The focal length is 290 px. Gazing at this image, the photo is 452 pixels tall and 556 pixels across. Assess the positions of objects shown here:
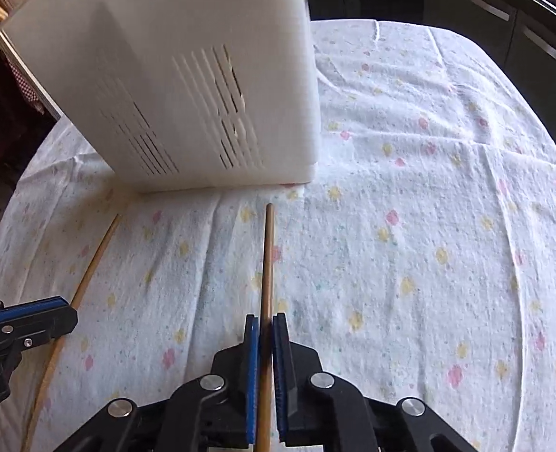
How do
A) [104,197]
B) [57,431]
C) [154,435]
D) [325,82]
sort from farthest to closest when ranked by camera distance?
[325,82], [104,197], [57,431], [154,435]

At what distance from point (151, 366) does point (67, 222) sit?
0.153m

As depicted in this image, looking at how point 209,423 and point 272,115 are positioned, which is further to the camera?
point 272,115

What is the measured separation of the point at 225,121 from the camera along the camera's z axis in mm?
133

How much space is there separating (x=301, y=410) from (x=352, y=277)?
0.082 m

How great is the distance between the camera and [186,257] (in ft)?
0.532

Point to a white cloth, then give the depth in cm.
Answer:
[428, 249], 14.2 cm

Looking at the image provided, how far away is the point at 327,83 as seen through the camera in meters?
0.228

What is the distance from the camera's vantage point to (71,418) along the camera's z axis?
0.118m

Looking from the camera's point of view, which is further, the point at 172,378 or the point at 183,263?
the point at 183,263

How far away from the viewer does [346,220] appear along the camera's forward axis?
159 millimetres

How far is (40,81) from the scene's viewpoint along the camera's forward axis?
10.1 centimetres

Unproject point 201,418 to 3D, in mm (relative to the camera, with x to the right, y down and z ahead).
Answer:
(-20, 50, 63)

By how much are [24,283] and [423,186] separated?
1.038 ft

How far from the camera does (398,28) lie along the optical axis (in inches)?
11.39

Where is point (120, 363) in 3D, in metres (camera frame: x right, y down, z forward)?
(-0.089, 0.077, 0.135)

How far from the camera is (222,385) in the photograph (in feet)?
0.244

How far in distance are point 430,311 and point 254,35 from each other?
14.3 centimetres
